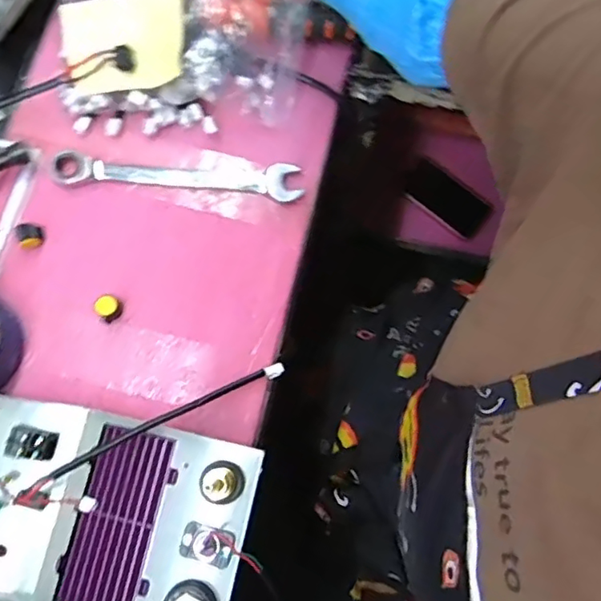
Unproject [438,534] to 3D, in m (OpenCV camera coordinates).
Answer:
(0.079, 0.134, 0.323)

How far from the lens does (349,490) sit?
627 mm

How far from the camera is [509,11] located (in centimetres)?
28.8

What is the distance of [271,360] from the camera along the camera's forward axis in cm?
47.2

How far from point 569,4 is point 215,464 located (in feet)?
1.191

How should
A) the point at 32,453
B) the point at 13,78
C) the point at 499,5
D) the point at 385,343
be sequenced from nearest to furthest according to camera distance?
the point at 499,5 → the point at 32,453 → the point at 13,78 → the point at 385,343

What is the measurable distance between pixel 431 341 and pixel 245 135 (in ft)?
0.953

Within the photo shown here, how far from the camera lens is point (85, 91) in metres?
0.495

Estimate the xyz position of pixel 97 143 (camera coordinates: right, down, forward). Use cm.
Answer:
(-18.4, -14.2, 51.4)

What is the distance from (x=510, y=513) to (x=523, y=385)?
0.197ft

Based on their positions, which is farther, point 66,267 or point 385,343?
point 385,343

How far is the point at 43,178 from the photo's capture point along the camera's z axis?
0.498 metres

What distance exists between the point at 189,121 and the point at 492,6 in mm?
294

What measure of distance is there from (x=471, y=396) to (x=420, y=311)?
0.356 m

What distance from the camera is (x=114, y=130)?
510 millimetres

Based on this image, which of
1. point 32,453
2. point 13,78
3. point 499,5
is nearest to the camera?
point 499,5

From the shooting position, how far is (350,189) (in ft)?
3.023

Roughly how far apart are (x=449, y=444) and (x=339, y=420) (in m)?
0.314

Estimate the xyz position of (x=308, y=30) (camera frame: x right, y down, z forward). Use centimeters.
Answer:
(0.7, -24.2, 50.7)

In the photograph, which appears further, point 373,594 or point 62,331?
point 373,594

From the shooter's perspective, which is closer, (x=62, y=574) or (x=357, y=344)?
(x=62, y=574)

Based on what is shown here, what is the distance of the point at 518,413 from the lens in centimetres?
27.2

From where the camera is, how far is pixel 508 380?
29.1cm
